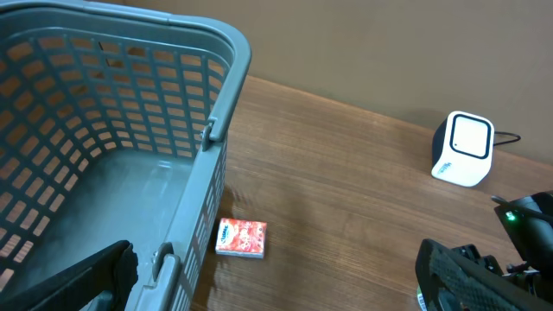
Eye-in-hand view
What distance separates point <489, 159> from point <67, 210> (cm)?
The distance separating point <489, 159> and point <67, 210> is roughly 72.5 centimeters.

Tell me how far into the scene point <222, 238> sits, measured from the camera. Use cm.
Along the camera's viewing axis, point <222, 238> is 42.5 centimeters out.

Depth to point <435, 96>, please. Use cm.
From where the picture was taken, point <435, 96> is about 60.3 centimeters away.

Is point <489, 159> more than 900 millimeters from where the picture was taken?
no

